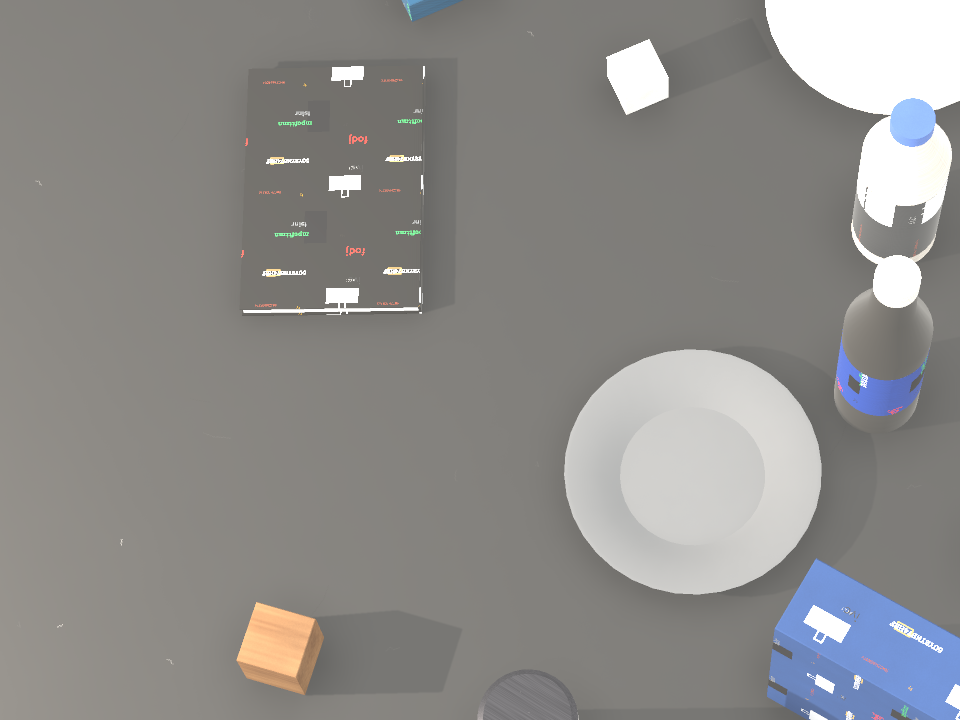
### What distance is the point at (322, 289) from the camera at (m)? Just the number.
2.18

### If I drew a straight line from the point at (893, 138) to the block @ (637, 77), how long would it be (m)? Just the number.
0.25

### Estimate the distance that separates the bottle @ (884, 350) and the plate @ (692, 471). (Unit: m) Just the number.
0.20

### Tell me the distance from the viewpoint to the bottle @ (884, 350). (Unit: m) Just the number.
1.99

### Estimate how far from the lens the plate @ (692, 471) is. (Unit: m) Just the number.
2.13

### Estimate the camera's range to the block @ (637, 77). (Unit: m) Just the number.
2.20

### Say whether the point at (548, 643) is located less than 1 metre from the camera that shot this. Return a boolean.
False

